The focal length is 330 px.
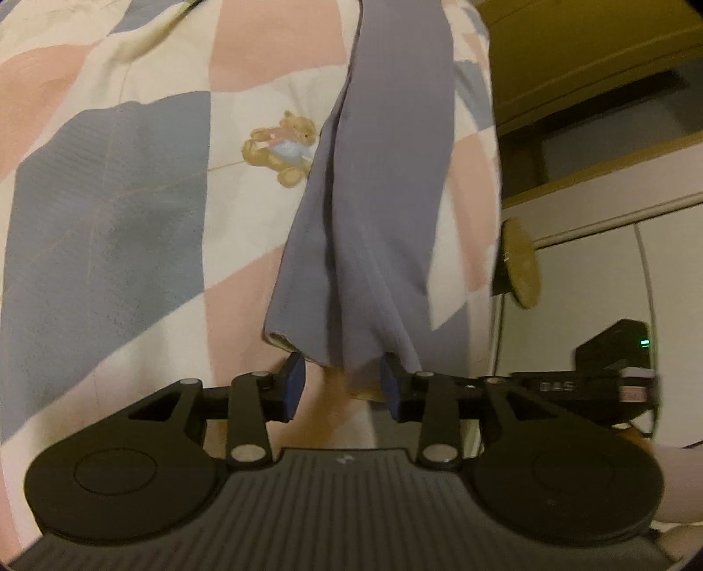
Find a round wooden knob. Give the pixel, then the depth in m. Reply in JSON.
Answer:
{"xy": [520, 268], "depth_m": 0.839}

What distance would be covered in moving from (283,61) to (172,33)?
9.8cm

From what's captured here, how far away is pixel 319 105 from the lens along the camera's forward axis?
23.7cm

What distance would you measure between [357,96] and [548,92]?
1939 millimetres

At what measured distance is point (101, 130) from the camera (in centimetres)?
12.8

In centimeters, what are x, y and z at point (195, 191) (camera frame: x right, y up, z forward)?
(-8.3, 4.8, 16.4)

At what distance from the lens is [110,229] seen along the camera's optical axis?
128mm

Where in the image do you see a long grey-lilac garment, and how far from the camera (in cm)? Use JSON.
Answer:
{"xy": [373, 198], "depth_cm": 23.3}

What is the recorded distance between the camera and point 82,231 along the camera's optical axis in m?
0.118

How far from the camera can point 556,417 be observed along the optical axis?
0.214 feet

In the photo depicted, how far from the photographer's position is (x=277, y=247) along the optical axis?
0.189 metres

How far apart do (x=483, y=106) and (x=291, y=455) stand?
0.525 metres

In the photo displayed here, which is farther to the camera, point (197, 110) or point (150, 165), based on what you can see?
point (197, 110)

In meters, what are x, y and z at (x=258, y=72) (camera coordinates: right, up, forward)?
(-0.067, 0.159, 0.210)

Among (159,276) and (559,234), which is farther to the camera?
(559,234)

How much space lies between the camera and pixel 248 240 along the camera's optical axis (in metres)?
0.179

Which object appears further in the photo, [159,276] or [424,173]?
[424,173]

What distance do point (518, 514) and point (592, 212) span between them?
4.374 ft

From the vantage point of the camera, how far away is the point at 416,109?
304mm
